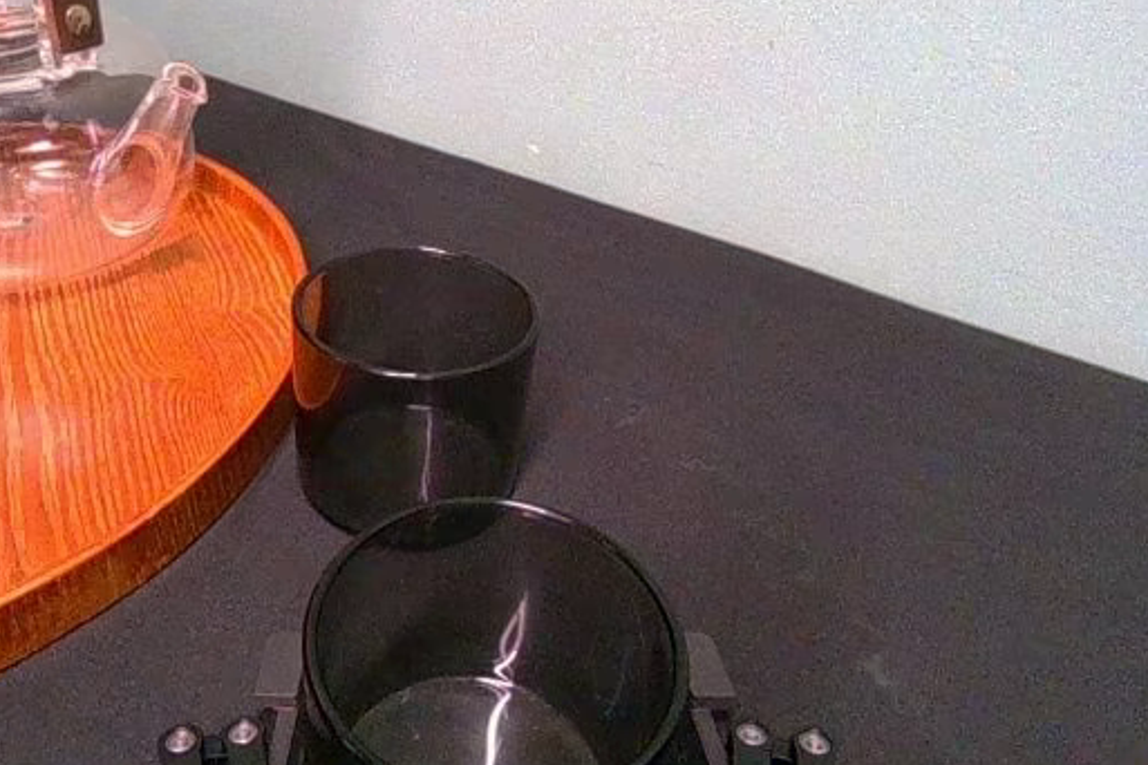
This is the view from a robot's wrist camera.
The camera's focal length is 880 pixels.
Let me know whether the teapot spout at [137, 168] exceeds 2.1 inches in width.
No
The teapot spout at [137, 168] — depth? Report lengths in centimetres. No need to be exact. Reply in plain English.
The range from the camera to the teapot spout at [137, 168] is 31 centimetres.
